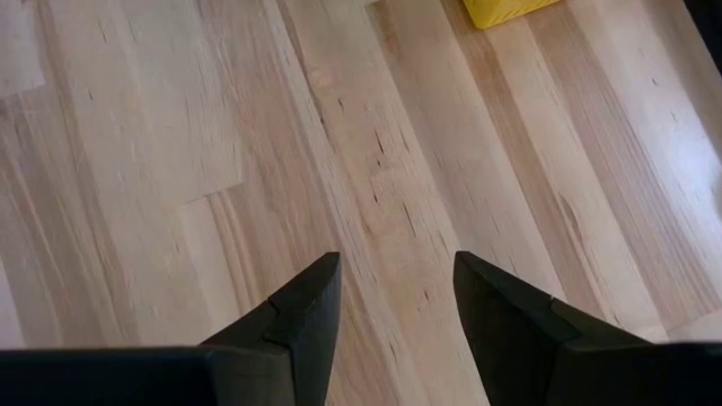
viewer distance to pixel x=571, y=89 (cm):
21
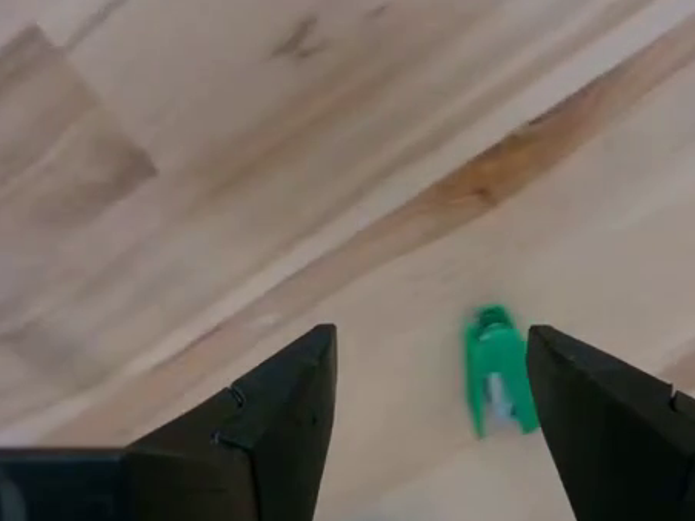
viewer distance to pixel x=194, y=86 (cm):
14
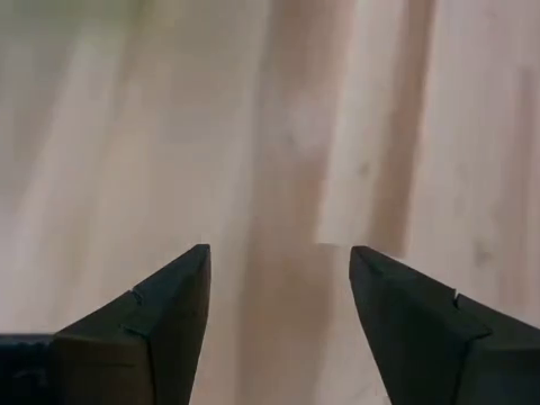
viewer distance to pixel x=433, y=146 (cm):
20
